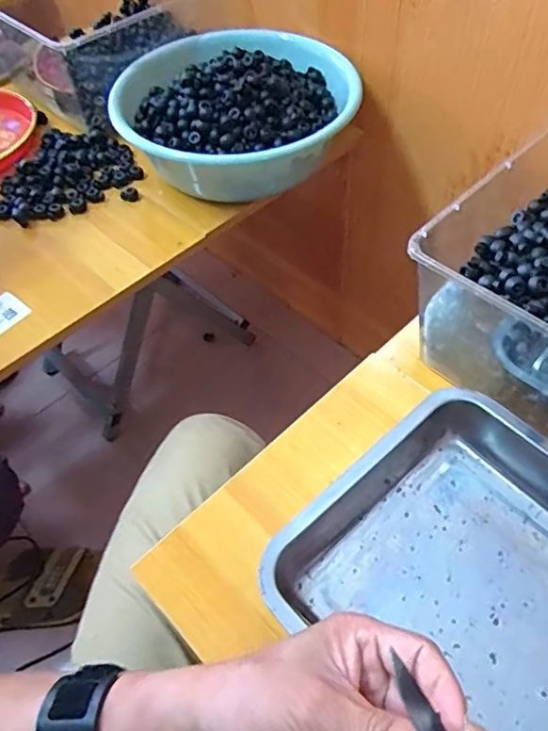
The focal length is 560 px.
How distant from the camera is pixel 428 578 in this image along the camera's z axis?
1.398ft

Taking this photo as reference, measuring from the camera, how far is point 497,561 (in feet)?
1.410

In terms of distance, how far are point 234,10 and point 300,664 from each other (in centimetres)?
86.9

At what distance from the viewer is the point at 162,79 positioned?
72.3 centimetres

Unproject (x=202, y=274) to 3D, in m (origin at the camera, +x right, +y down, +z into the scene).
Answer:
(-0.148, -0.189, 1.175)

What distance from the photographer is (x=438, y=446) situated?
0.489 m

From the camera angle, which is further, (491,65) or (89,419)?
(89,419)

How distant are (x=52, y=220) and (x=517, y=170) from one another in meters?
0.550

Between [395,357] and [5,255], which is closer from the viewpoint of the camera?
[395,357]

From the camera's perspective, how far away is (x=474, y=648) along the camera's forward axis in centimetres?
39.7

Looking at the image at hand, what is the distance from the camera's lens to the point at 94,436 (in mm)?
1024

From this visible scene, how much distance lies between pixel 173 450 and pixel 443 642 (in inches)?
11.84

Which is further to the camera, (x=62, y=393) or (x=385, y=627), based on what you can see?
(x=62, y=393)

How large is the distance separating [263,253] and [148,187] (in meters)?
0.439

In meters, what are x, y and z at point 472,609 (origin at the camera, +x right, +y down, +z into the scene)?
(0.144, 0.178, 0.411)

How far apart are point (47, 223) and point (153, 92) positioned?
214 millimetres

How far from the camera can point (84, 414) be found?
1.032 metres

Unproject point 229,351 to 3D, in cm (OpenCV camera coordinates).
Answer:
(-9.8, -3.0, 124.1)

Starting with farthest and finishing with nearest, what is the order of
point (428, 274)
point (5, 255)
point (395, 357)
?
point (5, 255) > point (395, 357) > point (428, 274)

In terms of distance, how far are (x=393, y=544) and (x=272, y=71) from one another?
570 millimetres

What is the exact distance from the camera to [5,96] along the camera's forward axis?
2.746ft

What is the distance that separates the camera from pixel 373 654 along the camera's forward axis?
0.926 ft

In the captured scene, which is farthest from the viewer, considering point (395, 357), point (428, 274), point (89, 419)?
point (89, 419)
